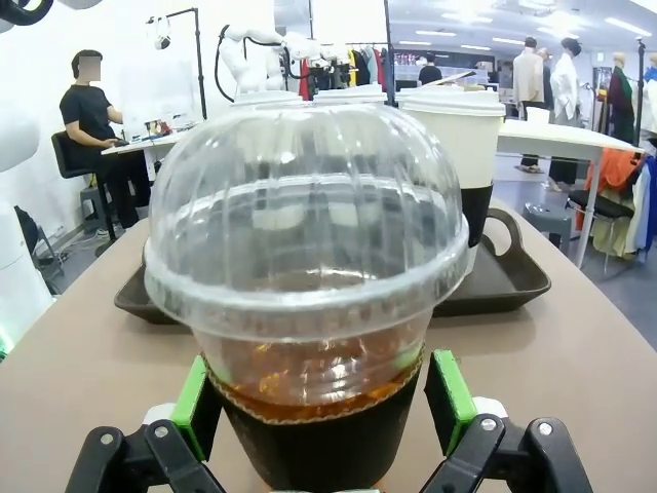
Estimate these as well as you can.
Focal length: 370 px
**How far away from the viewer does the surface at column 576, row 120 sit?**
3241 millimeters

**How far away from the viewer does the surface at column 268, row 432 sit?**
93 millimeters

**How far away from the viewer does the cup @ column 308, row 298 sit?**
69 millimeters

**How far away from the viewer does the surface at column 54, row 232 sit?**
2658 millimeters

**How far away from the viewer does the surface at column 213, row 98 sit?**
2146 millimeters

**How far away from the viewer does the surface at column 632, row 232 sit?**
1957 millimeters

